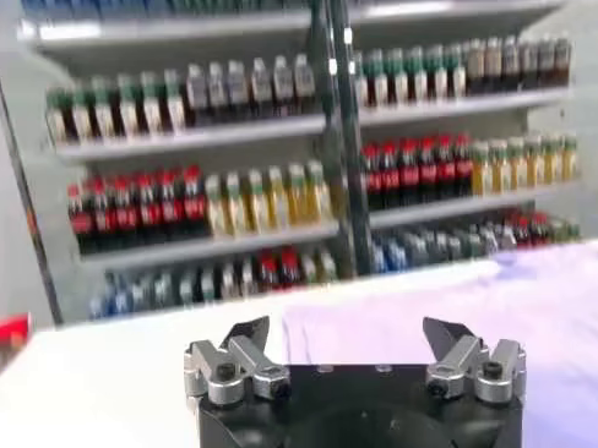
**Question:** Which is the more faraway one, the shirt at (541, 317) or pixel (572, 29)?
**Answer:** That would be pixel (572, 29).

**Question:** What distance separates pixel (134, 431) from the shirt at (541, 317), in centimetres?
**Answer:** About 37.3 centimetres.

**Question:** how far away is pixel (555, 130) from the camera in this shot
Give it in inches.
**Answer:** That's 58.0 inches.

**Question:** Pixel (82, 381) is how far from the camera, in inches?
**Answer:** I'd estimate 14.8 inches.

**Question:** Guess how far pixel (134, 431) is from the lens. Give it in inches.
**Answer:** That's 12.1 inches.

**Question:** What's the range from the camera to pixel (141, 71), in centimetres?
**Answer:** It's about 131.1 centimetres away.

